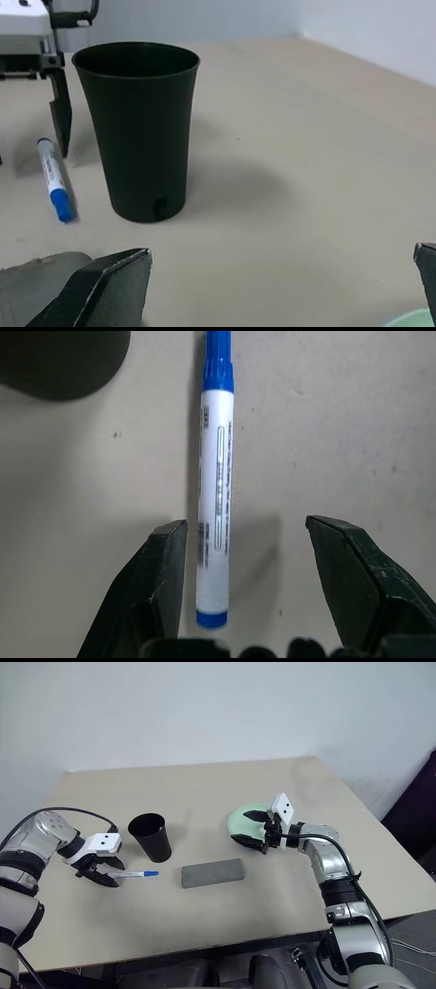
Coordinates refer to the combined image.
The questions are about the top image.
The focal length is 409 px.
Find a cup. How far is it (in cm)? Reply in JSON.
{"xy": [138, 125], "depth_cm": 24.5}
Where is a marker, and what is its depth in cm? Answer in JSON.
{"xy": [53, 182], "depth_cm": 31.2}
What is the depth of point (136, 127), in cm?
24.6
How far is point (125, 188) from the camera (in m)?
0.28
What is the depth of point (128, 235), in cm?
28.7
